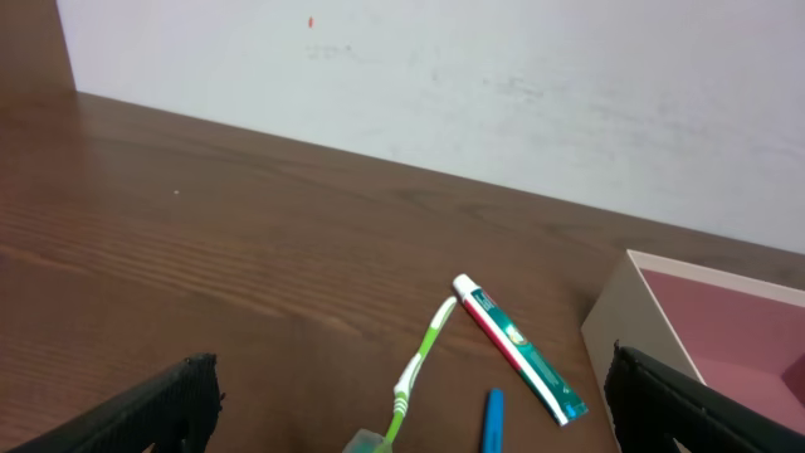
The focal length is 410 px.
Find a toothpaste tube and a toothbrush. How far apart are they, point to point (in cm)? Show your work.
Toothpaste tube: pixel (566, 407), depth ≈ 28.9 cm
Toothbrush: pixel (404, 388), depth ≈ 27.7 cm
Offset in the image plane ≈ 11.7 cm
Depth offset = 28.9 − 27.7 = 1.2 cm
Distance = √(offset in the image plane² + depth offset²) = √(11.7² + 1.2²) = 11.8 cm
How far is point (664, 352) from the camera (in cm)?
26.7
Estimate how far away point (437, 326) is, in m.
0.34
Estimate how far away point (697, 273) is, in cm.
33.0
